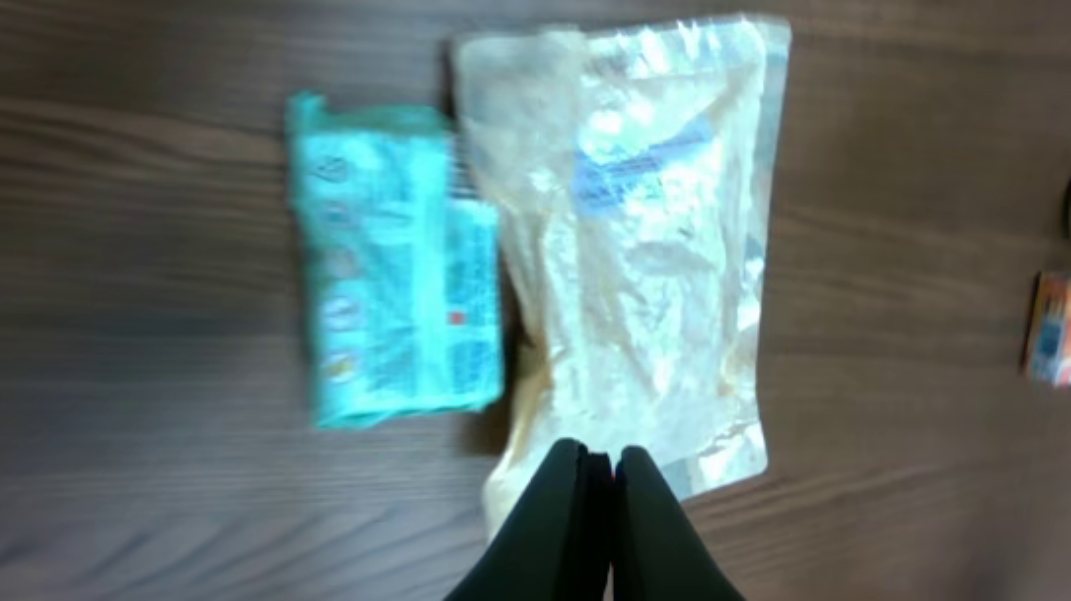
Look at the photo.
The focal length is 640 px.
Q1. Give your best guess for how wide the teal packet @ (399, 274) is. [millimetres] Format: JSON
A1. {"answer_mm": 69}

Q2. What would the teal packet @ (399, 274) measure tip to tip (millimetres)? Format: JSON
A2. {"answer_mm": 117}

